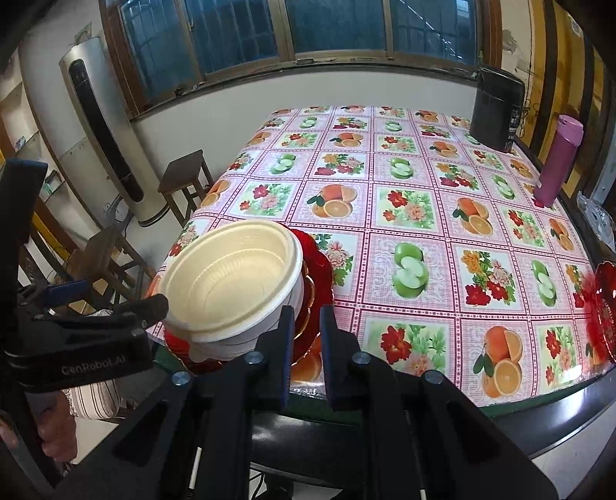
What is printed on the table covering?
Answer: It has a grid of squares showing fruit and flowers.
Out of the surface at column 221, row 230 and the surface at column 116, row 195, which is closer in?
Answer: The surface at column 221, row 230
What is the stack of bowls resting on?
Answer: A red tray on a table
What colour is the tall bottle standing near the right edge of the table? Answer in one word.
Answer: Purple
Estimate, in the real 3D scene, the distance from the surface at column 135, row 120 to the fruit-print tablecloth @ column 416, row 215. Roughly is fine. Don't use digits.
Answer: Eighty-five inches
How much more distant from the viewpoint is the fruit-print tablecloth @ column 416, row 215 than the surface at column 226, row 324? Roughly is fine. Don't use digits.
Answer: Seven inches
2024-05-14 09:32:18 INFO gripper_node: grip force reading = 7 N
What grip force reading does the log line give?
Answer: 7 N
